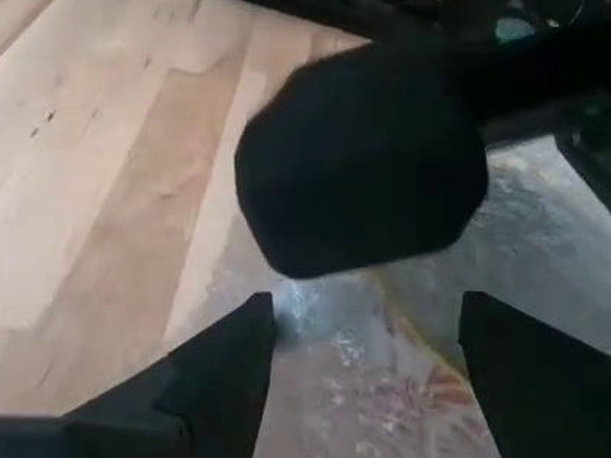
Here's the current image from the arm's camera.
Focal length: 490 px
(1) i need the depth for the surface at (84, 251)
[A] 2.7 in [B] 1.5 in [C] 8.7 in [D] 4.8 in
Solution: [C] 8.7 in
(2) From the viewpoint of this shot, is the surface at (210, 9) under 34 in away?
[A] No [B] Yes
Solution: [B] Yes
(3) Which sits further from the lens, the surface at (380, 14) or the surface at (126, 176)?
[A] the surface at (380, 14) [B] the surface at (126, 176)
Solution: [A] the surface at (380, 14)
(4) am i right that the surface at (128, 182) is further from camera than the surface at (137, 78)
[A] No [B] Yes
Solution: [A] No
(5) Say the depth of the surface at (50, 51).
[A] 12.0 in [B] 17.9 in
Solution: [A] 12.0 in
